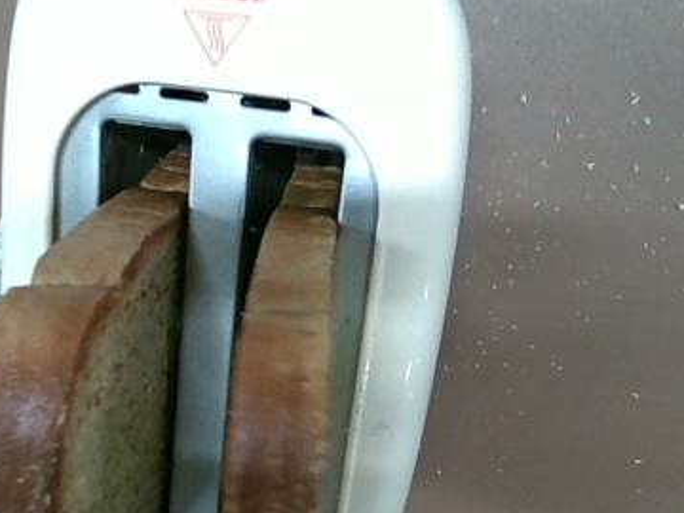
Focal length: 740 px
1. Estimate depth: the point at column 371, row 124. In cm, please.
Approx. 18.8 centimetres
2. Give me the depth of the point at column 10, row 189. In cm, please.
Approx. 20.0 centimetres
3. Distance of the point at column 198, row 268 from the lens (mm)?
Approx. 205 millimetres
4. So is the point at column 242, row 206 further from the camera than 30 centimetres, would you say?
Nope
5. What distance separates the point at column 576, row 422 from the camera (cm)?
Approx. 36.9 centimetres
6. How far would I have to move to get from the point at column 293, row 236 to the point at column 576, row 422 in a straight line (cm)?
Approx. 24.5 centimetres
